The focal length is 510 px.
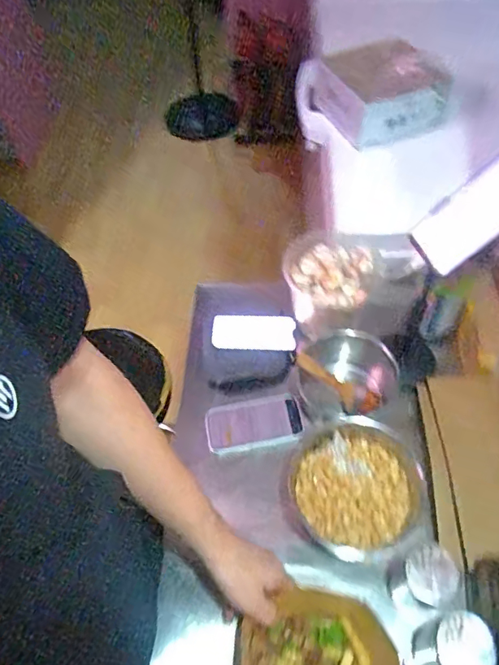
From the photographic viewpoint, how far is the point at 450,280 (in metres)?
0.83

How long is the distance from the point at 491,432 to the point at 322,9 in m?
1.80

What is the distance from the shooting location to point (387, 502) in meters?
0.70

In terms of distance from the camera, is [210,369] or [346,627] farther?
[210,369]

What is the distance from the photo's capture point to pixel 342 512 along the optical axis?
0.68 metres

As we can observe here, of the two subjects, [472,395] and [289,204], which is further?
[289,204]

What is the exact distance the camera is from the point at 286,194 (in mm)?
1066

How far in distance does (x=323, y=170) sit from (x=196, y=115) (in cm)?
29.0

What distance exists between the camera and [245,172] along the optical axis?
3.529ft

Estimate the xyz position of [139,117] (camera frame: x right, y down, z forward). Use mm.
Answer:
(-237, -463, 1089)

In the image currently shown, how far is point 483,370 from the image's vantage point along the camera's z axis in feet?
2.69

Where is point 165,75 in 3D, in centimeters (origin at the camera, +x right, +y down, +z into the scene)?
(-17.3, -53.0, 104.1)

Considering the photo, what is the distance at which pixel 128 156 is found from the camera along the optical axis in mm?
1179

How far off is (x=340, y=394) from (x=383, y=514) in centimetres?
20.1

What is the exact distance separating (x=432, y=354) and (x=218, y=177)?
59.1 centimetres

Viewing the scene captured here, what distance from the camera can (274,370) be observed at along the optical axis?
2.814ft

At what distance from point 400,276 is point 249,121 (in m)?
0.45

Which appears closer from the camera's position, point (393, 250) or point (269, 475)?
point (269, 475)

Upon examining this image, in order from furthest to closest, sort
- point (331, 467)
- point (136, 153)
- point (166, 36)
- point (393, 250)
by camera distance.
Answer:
point (136, 153), point (166, 36), point (393, 250), point (331, 467)

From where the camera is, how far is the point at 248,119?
1030 millimetres

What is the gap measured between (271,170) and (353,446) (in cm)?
60.5

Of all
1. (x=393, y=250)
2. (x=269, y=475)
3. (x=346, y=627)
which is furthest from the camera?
(x=393, y=250)

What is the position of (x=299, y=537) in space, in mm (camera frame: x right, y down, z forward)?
(73, 298, 735)
